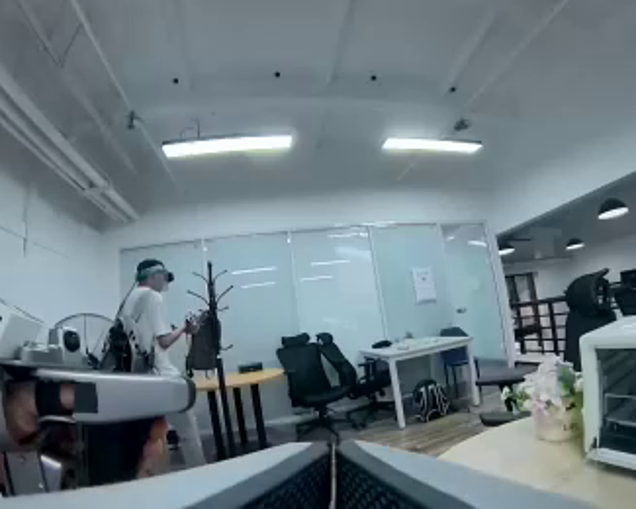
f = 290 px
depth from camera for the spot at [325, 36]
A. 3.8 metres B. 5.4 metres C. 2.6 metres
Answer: C. 2.6 metres
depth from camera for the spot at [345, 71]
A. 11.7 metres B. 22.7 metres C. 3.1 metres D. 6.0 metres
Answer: C. 3.1 metres
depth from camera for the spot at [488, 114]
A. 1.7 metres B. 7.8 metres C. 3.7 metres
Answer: C. 3.7 metres
